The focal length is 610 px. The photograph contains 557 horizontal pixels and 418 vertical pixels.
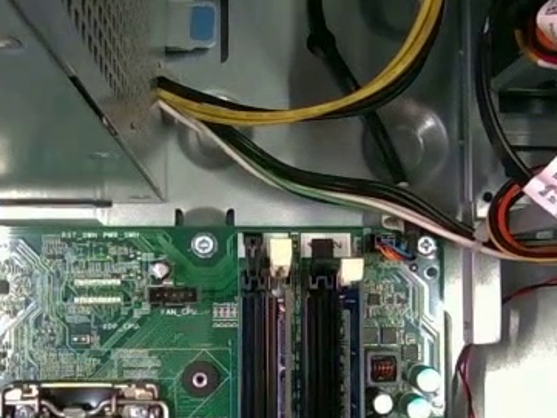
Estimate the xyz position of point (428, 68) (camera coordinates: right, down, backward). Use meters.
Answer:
(0.052, -0.049, -0.225)

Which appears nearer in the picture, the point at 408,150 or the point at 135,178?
the point at 135,178

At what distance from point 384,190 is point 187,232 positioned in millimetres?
65

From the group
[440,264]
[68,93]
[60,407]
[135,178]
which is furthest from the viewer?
[440,264]

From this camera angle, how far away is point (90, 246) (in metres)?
0.196

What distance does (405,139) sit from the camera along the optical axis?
0.724 ft

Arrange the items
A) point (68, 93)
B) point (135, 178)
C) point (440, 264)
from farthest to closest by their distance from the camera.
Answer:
point (440, 264) > point (135, 178) > point (68, 93)

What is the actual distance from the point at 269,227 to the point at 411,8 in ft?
0.309

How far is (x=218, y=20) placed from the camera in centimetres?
22.1

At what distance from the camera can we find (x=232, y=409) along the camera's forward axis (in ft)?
0.633

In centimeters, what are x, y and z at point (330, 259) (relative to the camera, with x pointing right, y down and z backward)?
(1.6, 1.6, -19.1)

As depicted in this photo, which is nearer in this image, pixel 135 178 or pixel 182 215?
pixel 135 178

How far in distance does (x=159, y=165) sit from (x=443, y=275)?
10.0 centimetres

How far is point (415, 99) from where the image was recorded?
22.3 cm

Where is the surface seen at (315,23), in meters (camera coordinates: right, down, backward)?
(0.013, -0.064, -0.222)

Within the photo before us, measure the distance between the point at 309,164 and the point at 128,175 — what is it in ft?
0.249

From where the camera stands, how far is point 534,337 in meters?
0.220

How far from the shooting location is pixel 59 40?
0.257 feet

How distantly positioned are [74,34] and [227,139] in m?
0.107

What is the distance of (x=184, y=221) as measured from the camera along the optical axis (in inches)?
8.19

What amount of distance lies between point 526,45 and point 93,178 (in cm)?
12.1

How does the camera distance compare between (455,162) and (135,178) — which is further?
(455,162)

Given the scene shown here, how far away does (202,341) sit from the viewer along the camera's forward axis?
195 mm
